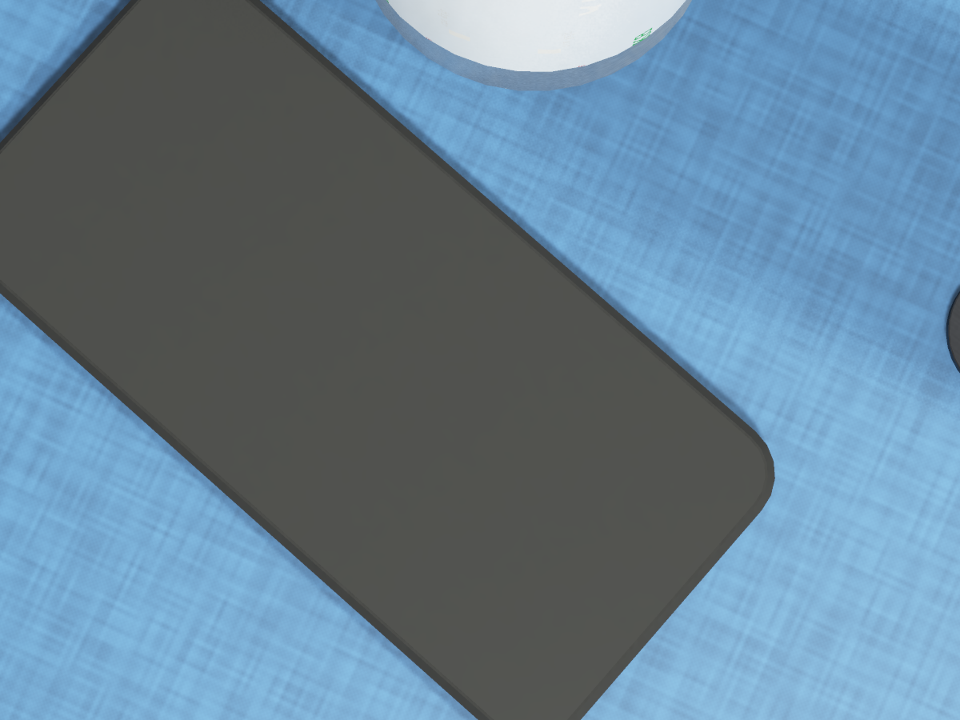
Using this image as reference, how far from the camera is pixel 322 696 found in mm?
334

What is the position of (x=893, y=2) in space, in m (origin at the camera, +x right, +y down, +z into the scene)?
(0.077, -0.067, 0.346)

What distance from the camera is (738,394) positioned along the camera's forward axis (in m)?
0.34

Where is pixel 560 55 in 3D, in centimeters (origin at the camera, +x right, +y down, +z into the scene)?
(1.4, -5.3, 31.9)

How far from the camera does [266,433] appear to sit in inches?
13.00

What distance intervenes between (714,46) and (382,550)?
11.2 cm

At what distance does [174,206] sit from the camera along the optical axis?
1.096ft

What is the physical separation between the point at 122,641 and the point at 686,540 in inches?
4.08

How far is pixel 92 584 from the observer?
0.34 meters

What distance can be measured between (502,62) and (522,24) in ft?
0.09

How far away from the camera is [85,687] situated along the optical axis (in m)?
0.33

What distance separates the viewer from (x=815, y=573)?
1.102ft

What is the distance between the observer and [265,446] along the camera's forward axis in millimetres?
330

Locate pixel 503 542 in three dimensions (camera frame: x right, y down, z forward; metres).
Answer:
(0.004, 0.033, 0.328)

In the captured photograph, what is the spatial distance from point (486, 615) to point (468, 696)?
0.048 feet

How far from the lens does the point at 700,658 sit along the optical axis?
1.098 ft

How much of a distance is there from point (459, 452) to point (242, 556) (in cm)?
4.5

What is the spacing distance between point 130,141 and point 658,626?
12.9 cm
